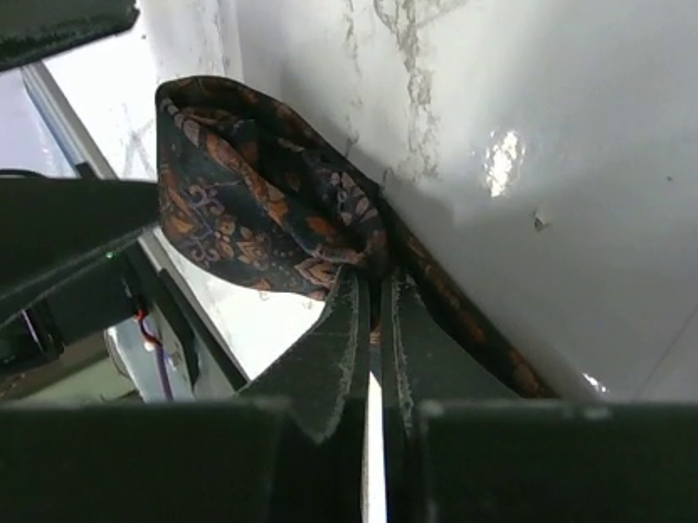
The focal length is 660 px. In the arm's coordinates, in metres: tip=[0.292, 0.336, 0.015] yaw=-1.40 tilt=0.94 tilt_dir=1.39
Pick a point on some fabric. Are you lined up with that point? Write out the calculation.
Fabric: pixel (266, 206)
Going straight down, the gripper lands at: (405, 265)
Offset right in the image ≈ -0.022 m
Offset up in the image ≈ 0.015 m
Image right, in the arm's axes = (cos(yaw), sin(yaw)) = (cos(-1.40), sin(-1.40)) = (0.170, -0.985)
Image up, in the arm's axes = (-sin(yaw), cos(yaw)) = (0.985, 0.170)
Move = offset right × image right + offset up × image up = -0.022 × (0.170, -0.985) + 0.015 × (0.985, 0.170) = (0.011, 0.024) m
Target = tip + move = (0.292, 0.336) + (0.011, 0.024) = (0.303, 0.360) m
Length of the move = √(0.011² + 0.024²) = 0.026 m
Lined up (within 0.02 m)? 0.026 ≥ 0.02, so no
